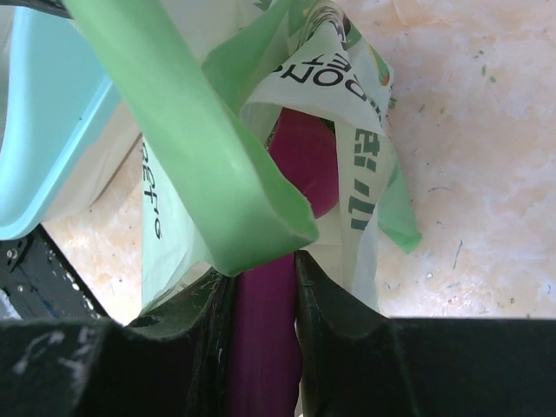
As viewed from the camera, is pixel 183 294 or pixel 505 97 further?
pixel 505 97

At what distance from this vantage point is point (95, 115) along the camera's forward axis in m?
0.297

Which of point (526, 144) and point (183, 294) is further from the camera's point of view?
point (526, 144)

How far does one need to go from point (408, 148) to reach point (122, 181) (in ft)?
1.060

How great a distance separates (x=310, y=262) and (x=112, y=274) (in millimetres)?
369

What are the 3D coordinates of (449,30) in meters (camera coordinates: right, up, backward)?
(0.141, 0.148, -0.276)

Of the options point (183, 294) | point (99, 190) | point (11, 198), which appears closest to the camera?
point (183, 294)

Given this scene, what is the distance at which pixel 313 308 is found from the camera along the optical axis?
8.5cm

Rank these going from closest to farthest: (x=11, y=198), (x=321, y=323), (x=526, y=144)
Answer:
1. (x=321, y=323)
2. (x=526, y=144)
3. (x=11, y=198)

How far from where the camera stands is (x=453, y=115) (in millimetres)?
276

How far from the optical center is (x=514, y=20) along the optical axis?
0.851 ft

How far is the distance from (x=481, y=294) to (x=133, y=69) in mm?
297

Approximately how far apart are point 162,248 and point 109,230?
34.8cm

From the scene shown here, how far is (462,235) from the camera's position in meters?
0.275

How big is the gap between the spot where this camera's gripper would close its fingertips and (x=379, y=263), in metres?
0.179

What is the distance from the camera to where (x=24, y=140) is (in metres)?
0.287

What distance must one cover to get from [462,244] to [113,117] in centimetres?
32.8

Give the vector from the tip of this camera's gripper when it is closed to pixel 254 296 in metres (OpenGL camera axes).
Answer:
(-0.004, -0.007, 0.040)

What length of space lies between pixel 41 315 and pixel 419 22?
566 mm

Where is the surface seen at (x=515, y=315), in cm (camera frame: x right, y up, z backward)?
(18.5, -8.1, -26.2)

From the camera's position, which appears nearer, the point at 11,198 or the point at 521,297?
the point at 521,297

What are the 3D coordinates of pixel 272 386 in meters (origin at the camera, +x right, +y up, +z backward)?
(-0.002, -0.049, -0.095)

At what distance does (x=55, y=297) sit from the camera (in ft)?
1.491

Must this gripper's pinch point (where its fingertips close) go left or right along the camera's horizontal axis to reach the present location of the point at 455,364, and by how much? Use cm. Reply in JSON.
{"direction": "right", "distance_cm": 2.1}

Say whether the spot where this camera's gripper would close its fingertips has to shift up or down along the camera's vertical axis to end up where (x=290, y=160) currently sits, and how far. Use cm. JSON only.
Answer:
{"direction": "up", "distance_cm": 4.3}

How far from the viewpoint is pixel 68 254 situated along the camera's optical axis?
44.7 centimetres

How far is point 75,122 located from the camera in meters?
0.295
